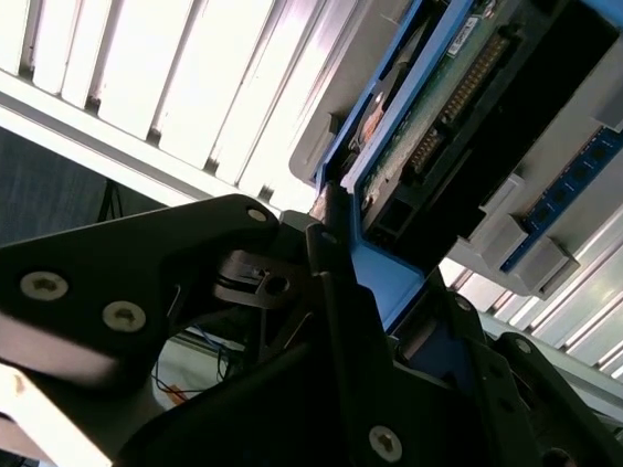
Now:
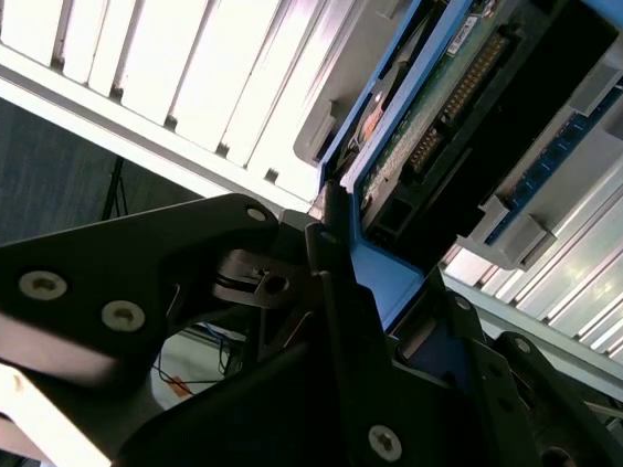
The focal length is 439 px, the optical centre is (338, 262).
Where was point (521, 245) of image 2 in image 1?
[540, 273]
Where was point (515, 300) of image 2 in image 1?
[530, 327]
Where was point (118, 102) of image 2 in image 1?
[95, 114]
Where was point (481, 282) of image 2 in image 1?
[493, 307]
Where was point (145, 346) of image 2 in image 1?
on the gripper
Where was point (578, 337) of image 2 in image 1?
[598, 365]
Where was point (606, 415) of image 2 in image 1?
[614, 426]
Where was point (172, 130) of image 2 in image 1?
[156, 145]
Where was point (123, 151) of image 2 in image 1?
[101, 168]
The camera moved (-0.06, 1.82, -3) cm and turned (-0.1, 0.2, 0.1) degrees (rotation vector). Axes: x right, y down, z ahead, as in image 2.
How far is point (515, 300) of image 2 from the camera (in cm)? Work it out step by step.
Match in image 1: (530, 327)
Lens distortion: small
With the camera's turn undone = (530, 327) rotated by (0.1, -0.2, -0.1) degrees = (528, 326)
Parallax in y = 326 - 300 = 26 px
Pixels from centre = 326 - 262 = 64 px
Depth = (focal length * move down - pixels from centre * move ahead) / parallax = (439 * 1.82 - 64 * (-3)) / 26 = (798.98 - (-192)) / 26 = 990.98 / 26 = 38.1 cm
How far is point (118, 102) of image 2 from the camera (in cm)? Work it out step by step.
Match in image 1: (95, 114)
Lens distortion: small
With the camera's turn undone = (95, 114) rotated by (0.1, -0.2, -0.1) degrees = (93, 113)
Parallax in x = 93 - 118 = -25 px
Pixels from centre = 93 - 338 = -245 px
Depth = (focal length * move right - pixels from centre * move ahead) / parallax = (439 * (-0.06) - (-245) * (-3)) / (-25) = (-26.34 - 735) / (-25) = -761.34 / (-25) = 30.5 cm
